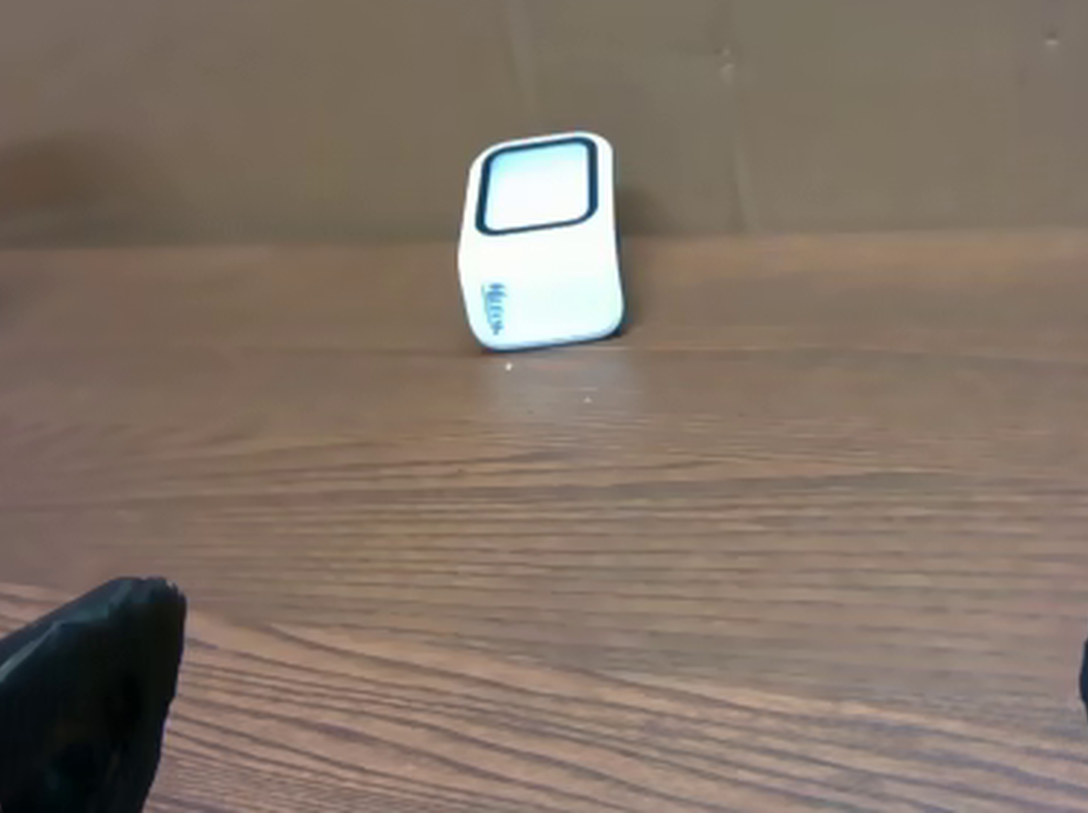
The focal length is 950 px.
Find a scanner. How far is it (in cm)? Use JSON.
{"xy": [544, 237], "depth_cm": 52.5}
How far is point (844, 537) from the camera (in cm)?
36.6
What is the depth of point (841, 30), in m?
0.571
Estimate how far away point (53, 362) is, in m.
0.629
